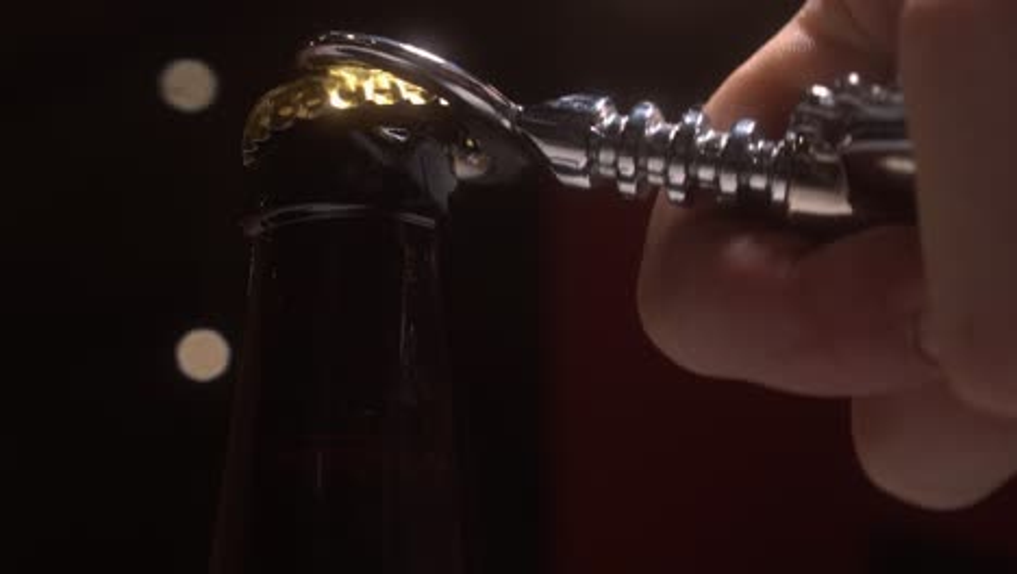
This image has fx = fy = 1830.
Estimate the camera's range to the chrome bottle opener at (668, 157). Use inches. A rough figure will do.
10
